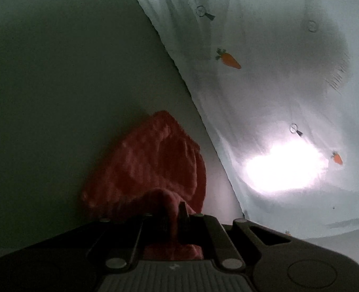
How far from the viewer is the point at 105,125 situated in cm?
27.7

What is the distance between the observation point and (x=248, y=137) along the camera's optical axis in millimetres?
544

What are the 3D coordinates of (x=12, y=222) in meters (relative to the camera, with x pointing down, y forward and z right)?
(0.072, 0.132, -0.166)

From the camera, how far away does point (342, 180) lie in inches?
20.70

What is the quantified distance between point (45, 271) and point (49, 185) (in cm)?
17.0

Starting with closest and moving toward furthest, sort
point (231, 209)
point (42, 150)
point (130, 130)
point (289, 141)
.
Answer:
point (42, 150) → point (130, 130) → point (289, 141) → point (231, 209)

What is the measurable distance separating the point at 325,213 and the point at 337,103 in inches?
20.42

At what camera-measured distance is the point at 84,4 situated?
0.265 meters

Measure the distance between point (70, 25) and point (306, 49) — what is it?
0.479 meters

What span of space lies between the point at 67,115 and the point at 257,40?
40.4 cm

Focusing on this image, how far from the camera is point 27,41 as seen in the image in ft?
0.568

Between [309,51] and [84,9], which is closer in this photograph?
[84,9]

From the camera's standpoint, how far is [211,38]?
39.6cm

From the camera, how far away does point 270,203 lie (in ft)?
2.304

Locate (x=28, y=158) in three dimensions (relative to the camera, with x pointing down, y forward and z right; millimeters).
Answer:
(10, 167, -162)

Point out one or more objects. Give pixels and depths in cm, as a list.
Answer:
- pale carrot-print sheet (266, 73): 41.6 cm

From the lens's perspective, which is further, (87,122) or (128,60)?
(128,60)

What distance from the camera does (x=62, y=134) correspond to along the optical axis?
0.211 metres
